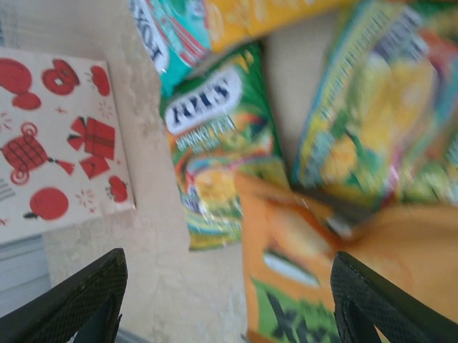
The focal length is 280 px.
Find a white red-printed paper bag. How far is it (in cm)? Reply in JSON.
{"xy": [64, 175], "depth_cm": 31.5}
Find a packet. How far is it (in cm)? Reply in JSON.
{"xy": [220, 128], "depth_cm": 23.6}
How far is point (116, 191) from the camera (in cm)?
36.3
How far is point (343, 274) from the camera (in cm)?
8.5
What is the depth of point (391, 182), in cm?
16.0
